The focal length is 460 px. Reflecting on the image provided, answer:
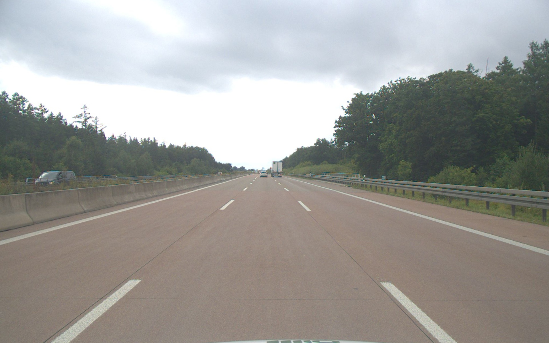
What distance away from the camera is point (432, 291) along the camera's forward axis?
19.8ft

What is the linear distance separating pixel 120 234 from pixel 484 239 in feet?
28.2

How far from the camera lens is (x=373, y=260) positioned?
817 cm

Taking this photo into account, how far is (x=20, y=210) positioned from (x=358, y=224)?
9323 mm

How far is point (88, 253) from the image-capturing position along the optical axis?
857cm

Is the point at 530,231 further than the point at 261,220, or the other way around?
the point at 261,220

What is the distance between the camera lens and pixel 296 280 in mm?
6575

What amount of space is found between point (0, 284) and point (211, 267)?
2.90 m

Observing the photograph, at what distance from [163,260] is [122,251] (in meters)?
1.31

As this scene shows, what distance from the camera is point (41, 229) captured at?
11787 millimetres

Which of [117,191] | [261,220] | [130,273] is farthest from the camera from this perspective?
[117,191]

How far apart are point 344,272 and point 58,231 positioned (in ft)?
25.7

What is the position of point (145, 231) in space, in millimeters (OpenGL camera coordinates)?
(-3349, -1498, -11553)

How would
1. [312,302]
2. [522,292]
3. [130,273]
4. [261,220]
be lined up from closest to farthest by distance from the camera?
[312,302], [522,292], [130,273], [261,220]

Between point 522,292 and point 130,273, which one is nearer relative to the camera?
point 522,292

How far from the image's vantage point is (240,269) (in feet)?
23.6

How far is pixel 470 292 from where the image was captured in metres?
5.87

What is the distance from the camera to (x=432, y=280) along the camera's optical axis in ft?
21.9

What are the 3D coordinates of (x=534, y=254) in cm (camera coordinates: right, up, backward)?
(491, -157, -886)

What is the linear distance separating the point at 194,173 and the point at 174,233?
119 ft

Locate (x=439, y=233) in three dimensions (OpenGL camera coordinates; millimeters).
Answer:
(4054, -1577, -11694)

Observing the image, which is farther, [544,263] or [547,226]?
[547,226]

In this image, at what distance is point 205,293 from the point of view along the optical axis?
5.82 metres
